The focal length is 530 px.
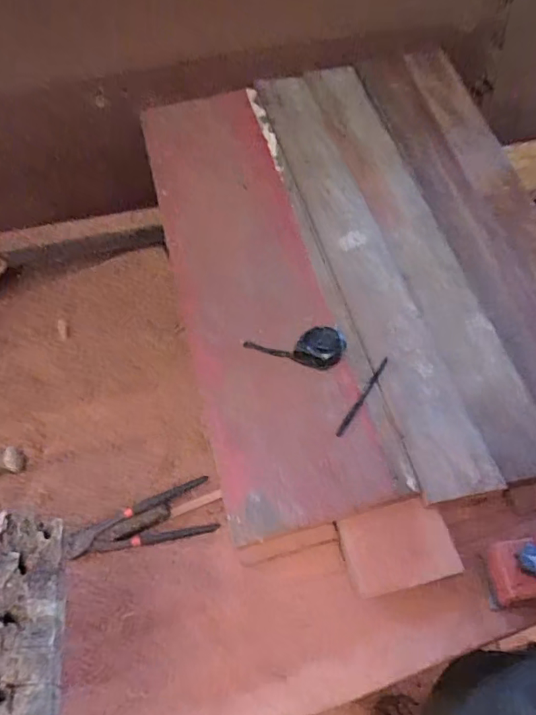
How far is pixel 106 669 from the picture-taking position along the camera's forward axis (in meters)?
0.665

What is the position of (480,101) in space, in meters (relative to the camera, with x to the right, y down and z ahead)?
(0.588, -0.700, 1.498)

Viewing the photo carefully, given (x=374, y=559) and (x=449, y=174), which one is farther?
(x=449, y=174)

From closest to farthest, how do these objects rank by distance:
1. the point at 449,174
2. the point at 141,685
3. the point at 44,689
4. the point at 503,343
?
the point at 44,689 < the point at 141,685 < the point at 503,343 < the point at 449,174

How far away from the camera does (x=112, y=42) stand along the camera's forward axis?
122.3 cm

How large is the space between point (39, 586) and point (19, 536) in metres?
0.026

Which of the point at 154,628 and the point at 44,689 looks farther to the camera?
the point at 154,628

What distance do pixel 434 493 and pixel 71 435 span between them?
2.003 ft

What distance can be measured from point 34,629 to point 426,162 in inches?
41.74

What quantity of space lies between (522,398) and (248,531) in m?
0.474

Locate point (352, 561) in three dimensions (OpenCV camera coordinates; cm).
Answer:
(11.5, 27.8, 69.2)

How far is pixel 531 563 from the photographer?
0.640 meters

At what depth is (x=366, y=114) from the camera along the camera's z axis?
3.933ft

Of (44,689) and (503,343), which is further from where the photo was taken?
(503,343)

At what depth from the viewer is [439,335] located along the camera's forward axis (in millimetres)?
848

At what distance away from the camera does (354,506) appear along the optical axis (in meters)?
0.704

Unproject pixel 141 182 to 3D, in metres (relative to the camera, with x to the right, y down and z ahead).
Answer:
(-0.286, -0.393, 1.260)

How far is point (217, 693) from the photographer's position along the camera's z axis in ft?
2.093

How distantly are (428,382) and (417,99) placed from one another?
0.665 m

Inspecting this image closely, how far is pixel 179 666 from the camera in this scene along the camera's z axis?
657 millimetres

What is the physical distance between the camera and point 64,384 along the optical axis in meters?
0.992

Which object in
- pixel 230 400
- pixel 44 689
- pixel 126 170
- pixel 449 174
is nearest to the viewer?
pixel 44 689

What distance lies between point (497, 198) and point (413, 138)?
0.728 feet
